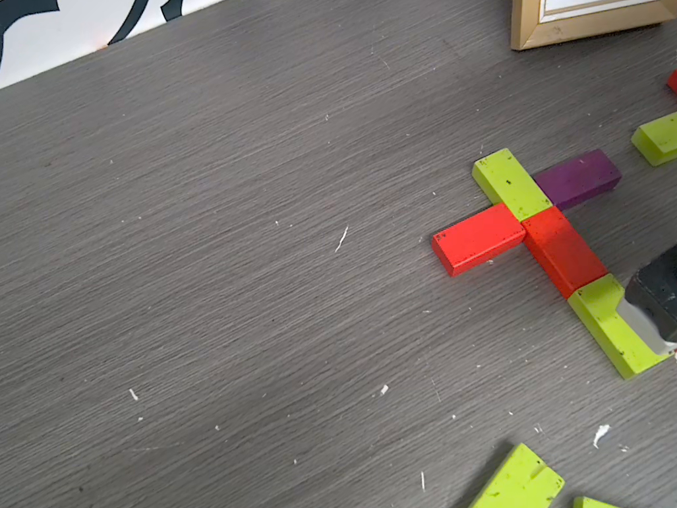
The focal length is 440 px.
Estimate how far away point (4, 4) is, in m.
0.456
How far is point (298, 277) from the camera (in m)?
0.338
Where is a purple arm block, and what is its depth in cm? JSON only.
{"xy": [588, 174], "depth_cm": 33.1}
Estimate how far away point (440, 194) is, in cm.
35.5
